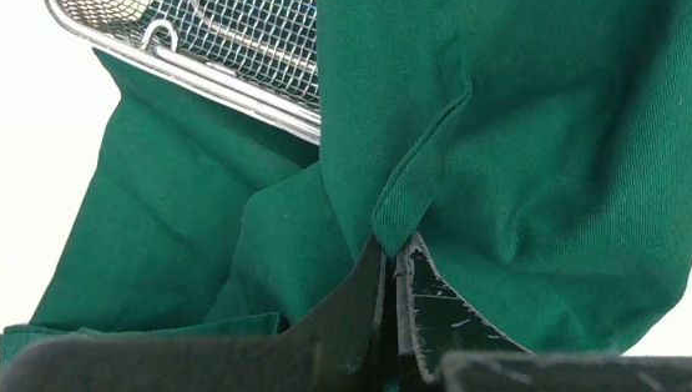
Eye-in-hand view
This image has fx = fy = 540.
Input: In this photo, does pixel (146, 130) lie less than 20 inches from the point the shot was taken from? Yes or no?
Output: yes
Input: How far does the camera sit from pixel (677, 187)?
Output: approx. 6.1 inches
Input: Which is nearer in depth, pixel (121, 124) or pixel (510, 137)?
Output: pixel (510, 137)
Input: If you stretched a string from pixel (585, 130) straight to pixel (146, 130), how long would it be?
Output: approx. 9.1 inches
